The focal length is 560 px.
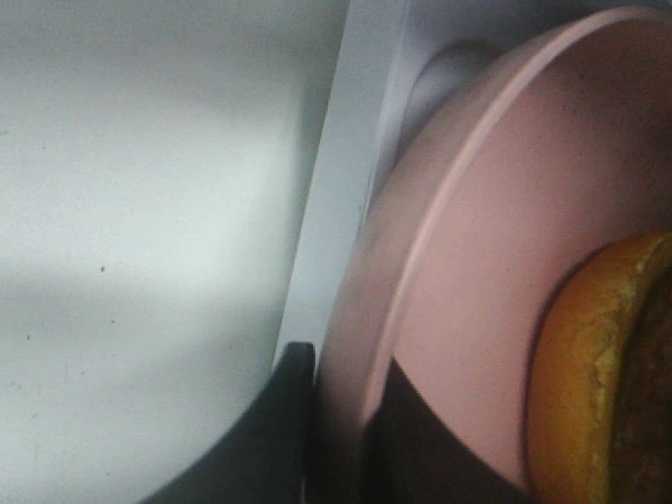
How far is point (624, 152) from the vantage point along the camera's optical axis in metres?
0.17

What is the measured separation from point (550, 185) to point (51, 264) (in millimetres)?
139

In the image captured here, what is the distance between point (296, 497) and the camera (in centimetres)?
6.7

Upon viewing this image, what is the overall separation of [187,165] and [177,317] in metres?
0.04

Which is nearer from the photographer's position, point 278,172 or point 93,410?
point 93,410

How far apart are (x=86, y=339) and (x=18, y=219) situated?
1.41 inches

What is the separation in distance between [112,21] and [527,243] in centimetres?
13.2

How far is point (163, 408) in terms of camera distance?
16.5cm

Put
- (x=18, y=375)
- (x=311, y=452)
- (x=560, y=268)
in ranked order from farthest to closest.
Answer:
(x=560, y=268), (x=18, y=375), (x=311, y=452)

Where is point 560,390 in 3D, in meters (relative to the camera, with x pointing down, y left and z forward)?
(0.039, -0.063, 0.160)

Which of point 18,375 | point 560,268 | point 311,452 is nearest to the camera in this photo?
point 311,452

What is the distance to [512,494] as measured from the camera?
69mm

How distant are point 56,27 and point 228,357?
0.10 metres

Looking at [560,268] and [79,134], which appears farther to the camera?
[560,268]

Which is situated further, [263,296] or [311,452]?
[263,296]

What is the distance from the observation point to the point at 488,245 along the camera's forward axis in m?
0.15

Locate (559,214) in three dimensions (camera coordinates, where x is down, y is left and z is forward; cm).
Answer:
(-1.1, -6.7, 16.9)

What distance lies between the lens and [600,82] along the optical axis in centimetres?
15.3

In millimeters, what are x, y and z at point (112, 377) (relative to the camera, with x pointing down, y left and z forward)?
(35, 62, 157)

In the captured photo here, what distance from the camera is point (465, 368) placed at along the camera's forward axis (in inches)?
6.05

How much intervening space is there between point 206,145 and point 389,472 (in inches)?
4.64

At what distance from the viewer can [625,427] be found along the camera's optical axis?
0.508 ft

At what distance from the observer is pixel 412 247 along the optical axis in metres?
0.09
